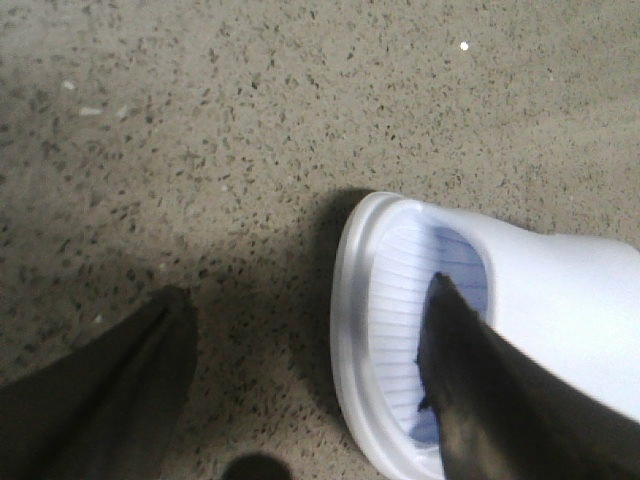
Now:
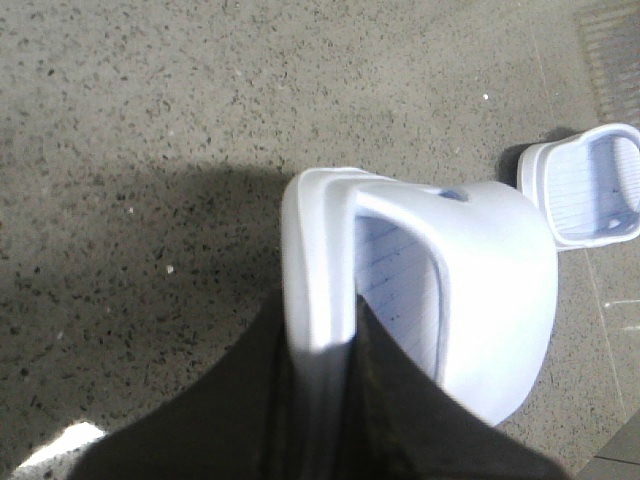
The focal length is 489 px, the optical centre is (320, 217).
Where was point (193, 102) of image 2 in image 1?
[475, 181]
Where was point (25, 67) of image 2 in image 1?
[378, 131]
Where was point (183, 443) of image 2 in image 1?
on the gripper
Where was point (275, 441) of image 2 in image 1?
on the gripper
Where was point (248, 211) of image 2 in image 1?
hidden
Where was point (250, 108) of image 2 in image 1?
[512, 194]
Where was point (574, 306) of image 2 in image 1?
out of view
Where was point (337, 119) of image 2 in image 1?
[570, 216]
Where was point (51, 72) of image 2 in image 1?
[392, 138]
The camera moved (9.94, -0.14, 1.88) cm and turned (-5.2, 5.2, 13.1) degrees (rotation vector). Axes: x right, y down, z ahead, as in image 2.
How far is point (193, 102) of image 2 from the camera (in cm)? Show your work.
Same point in image 1: (475, 181)
Lens distortion: small
Without the rotation = (475, 181) rotated by (5.2, -5.2, -13.1) degrees = (413, 109)
Parallax in x = 413 - 193 = 220 px
Pixels from centre = 413 - 320 = 93 px
Depth = (focal length * move right - pixels from centre * move ahead) / parallax = (489 * 9.94 - 93 * 1.88) / 220 = (4860.66 - 174.84) / 220 = 4685.82 / 220 = 21.3 cm
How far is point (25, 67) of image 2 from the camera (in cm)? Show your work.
Same point in image 1: (378, 131)
Lens distortion: small
Without the rotation = (378, 131) rotated by (5.2, -5.2, -13.1) degrees = (308, 79)
Parallax in x = 308 - 25 = 283 px
Pixels from centre = 308 - 320 = -12 px
Depth = (focal length * move right - pixels from centre * move ahead) / parallax = (489 * 9.94 - (-12) * 1.88) / 283 = (4860.66 - (-22.56)) / 283 = 4883.22 / 283 = 17.3 cm
